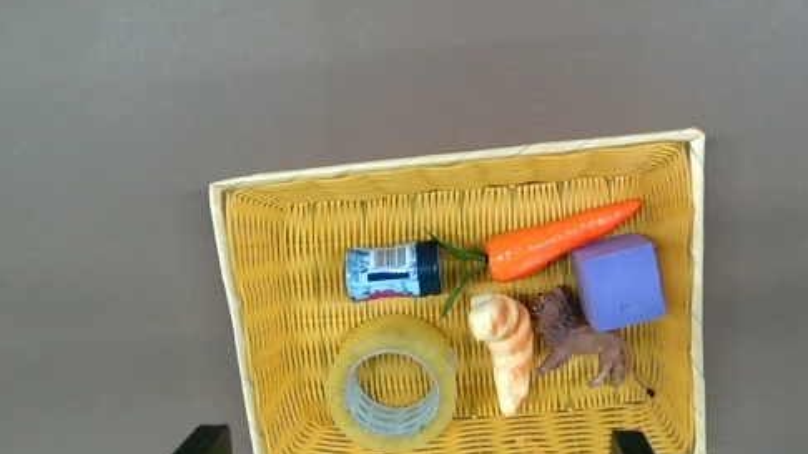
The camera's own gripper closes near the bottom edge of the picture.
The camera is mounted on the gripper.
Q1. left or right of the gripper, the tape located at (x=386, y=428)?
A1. left

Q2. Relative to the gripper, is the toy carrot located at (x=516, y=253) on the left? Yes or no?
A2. No

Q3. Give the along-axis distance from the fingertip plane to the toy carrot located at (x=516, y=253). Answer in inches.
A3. 14.6

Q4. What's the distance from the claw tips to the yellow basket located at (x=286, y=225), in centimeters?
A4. 43.1

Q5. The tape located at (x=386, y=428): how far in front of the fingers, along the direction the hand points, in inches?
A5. 15.0

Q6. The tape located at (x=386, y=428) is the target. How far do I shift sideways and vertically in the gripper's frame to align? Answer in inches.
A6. left: 2.3, down: 6.9

